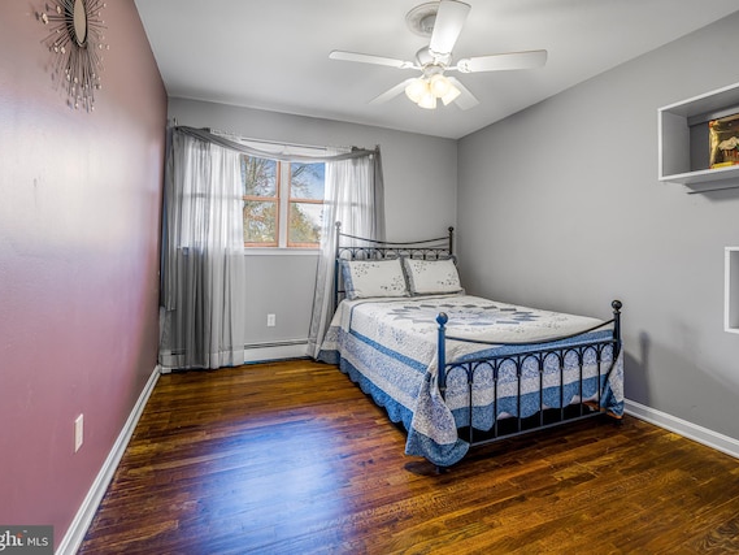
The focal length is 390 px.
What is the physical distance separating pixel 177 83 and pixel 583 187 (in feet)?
11.5

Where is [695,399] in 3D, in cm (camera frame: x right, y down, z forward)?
(201, 75, 233)

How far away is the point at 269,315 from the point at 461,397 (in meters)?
2.43

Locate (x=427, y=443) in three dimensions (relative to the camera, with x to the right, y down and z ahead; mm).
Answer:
(301, 855, 1980)

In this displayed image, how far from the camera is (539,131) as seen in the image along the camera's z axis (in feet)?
11.4

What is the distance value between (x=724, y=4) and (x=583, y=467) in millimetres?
2645

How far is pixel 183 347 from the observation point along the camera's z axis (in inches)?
142

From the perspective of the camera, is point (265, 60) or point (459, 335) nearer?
point (459, 335)

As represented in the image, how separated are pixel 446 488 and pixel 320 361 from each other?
2.28m

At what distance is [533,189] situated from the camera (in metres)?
3.57

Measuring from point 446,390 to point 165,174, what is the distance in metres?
3.07

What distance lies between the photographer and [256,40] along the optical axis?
2644 millimetres

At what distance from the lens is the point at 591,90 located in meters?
2.99

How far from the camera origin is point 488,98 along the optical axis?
11.3ft

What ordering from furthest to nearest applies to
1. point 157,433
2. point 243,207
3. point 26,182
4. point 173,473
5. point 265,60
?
point 243,207, point 265,60, point 157,433, point 173,473, point 26,182

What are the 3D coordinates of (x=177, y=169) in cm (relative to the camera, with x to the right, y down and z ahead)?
(-174, -98, 354)

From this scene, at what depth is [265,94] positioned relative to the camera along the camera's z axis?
352 centimetres

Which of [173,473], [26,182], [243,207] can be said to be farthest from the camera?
[243,207]

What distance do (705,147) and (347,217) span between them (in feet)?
9.56

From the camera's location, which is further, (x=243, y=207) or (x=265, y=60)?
(x=243, y=207)

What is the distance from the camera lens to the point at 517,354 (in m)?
2.23

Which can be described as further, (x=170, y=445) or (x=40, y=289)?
(x=170, y=445)

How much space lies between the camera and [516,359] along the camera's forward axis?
2242 millimetres
